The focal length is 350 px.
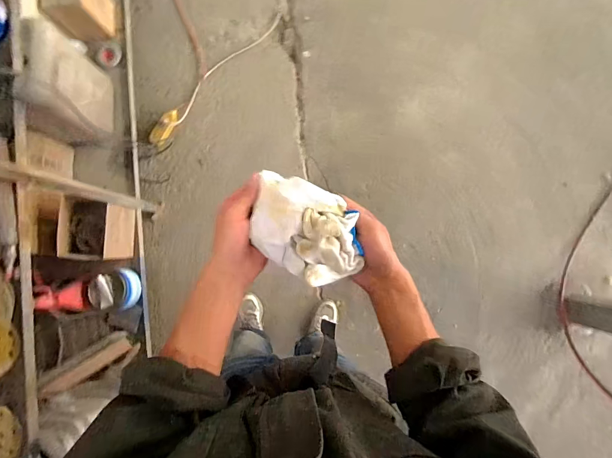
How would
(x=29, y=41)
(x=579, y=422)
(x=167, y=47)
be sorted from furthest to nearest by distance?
1. (x=167, y=47)
2. (x=579, y=422)
3. (x=29, y=41)

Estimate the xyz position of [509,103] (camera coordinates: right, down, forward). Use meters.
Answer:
(0.852, -0.526, 1.468)

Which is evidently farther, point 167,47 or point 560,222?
point 167,47

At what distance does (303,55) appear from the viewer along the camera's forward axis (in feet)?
5.113

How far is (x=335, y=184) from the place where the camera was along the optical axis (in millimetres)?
1515

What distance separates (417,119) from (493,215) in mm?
503

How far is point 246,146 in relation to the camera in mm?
1527

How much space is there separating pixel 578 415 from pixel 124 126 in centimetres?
209.4

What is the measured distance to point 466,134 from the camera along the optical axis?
4.783ft

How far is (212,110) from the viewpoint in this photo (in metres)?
1.520

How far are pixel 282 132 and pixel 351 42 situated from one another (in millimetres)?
495

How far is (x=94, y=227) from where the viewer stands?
1.186 meters

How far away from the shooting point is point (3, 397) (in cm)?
78.3

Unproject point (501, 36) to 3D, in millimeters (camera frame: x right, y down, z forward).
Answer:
(817, -807, 1468)

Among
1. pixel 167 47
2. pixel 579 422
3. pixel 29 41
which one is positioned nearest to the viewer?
pixel 29 41

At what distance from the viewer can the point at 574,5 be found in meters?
1.455

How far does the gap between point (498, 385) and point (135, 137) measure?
1740 millimetres

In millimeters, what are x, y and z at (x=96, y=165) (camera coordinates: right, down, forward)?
(-835, -253, 1401)

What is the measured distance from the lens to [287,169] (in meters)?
1.506

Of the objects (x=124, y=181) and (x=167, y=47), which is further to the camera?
(x=167, y=47)

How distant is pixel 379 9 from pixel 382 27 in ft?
0.268

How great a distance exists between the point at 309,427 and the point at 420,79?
1.474 meters
